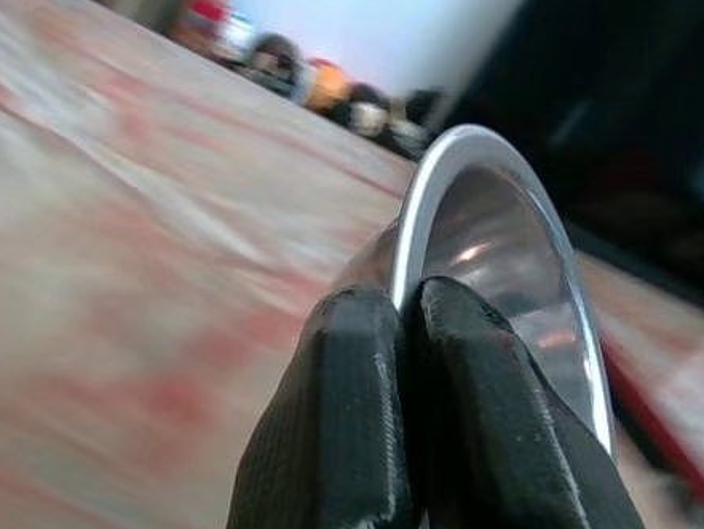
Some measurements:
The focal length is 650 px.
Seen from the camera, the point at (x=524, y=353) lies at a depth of 2.9 in.
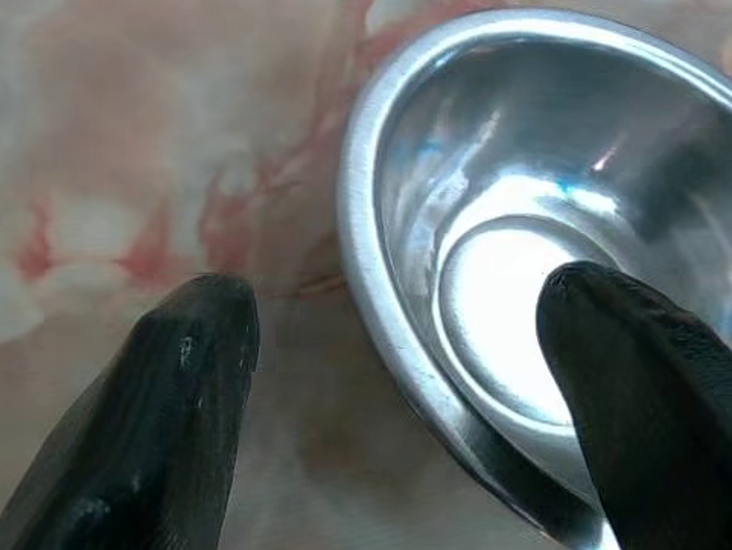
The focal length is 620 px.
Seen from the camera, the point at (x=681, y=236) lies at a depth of 6.0 in.
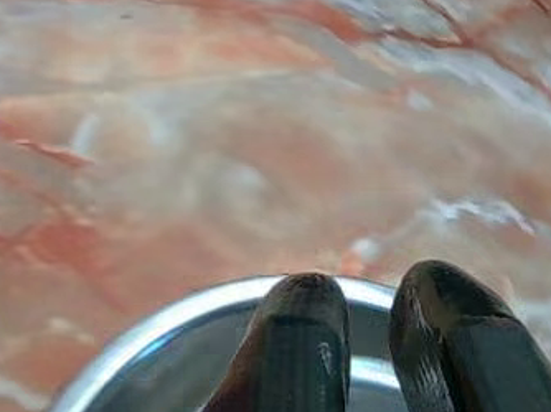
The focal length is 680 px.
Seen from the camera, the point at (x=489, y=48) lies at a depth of 19.2 in.
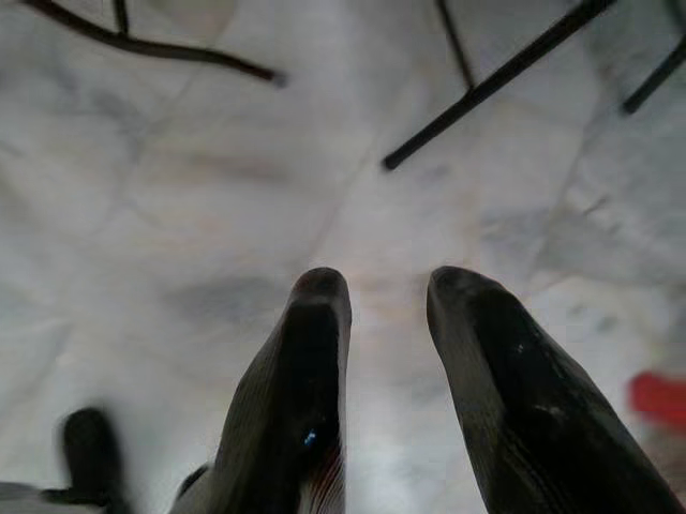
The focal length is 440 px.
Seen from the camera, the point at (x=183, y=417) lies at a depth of 24.8 in.
